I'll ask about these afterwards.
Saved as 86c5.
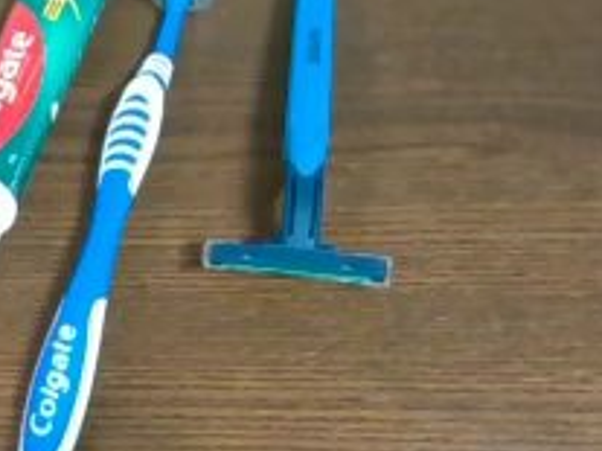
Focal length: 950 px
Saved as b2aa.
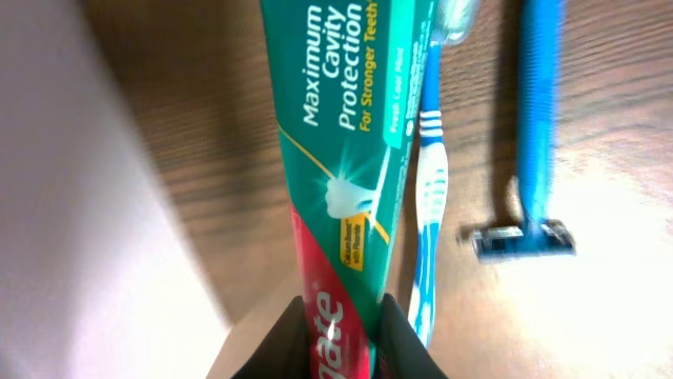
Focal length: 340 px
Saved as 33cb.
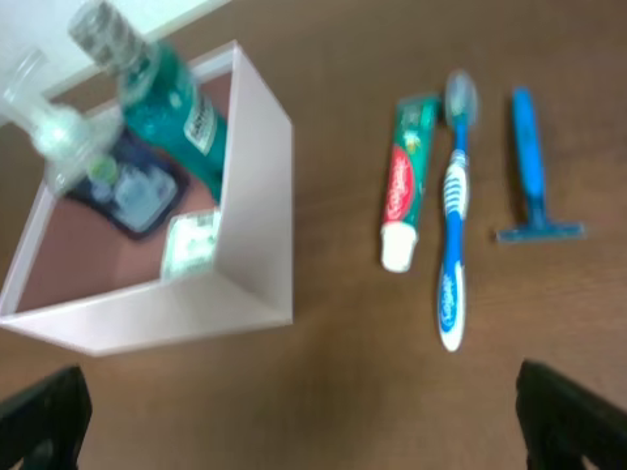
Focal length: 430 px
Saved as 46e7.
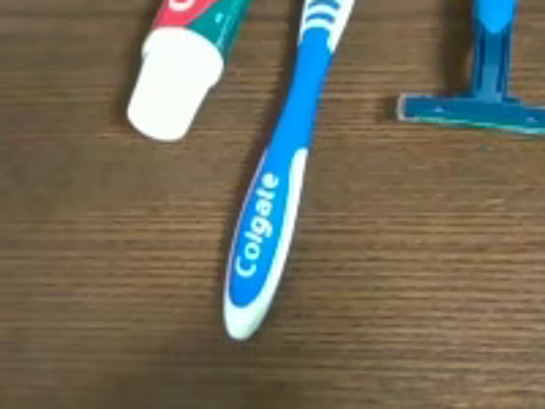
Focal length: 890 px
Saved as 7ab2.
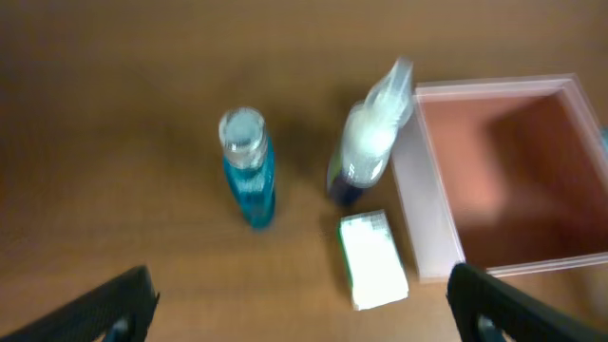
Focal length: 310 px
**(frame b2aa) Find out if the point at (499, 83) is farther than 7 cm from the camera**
Yes.

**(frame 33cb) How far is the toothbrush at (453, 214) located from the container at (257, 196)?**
Approximately 12.8 cm.

